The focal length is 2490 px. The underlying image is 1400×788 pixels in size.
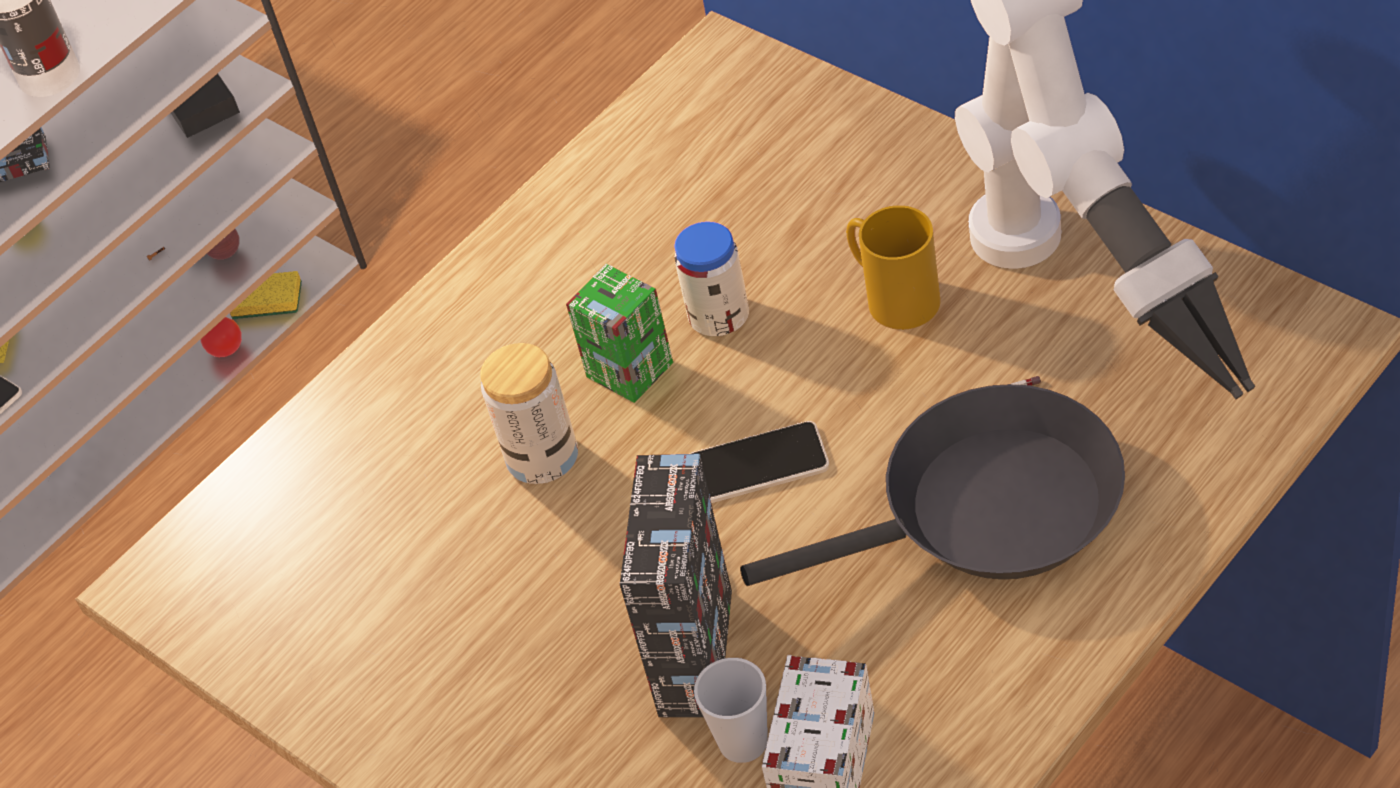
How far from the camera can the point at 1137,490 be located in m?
2.52

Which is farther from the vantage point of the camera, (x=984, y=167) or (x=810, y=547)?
(x=984, y=167)

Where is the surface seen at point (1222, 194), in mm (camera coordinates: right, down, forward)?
(561, -214, 2673)

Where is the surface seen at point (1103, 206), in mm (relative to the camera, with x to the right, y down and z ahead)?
(395, -184, 2436)

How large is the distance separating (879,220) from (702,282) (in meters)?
0.20

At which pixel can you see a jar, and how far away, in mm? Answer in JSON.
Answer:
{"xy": [528, 413], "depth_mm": 2550}

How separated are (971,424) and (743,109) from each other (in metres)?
0.58

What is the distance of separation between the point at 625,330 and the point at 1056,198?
0.54 m

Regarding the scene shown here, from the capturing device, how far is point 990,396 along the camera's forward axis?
2584 mm

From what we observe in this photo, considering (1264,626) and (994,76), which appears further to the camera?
(1264,626)

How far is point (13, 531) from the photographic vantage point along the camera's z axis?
3.84 metres

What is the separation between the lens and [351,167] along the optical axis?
14.014 feet

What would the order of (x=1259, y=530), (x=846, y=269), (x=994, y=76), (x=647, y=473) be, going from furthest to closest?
(x=1259, y=530) > (x=846, y=269) > (x=994, y=76) > (x=647, y=473)

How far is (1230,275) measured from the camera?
2.69 meters

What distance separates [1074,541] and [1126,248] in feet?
0.98

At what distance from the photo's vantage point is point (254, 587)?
2.61 meters

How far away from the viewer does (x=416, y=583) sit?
2.58m

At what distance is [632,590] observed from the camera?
226.8 cm
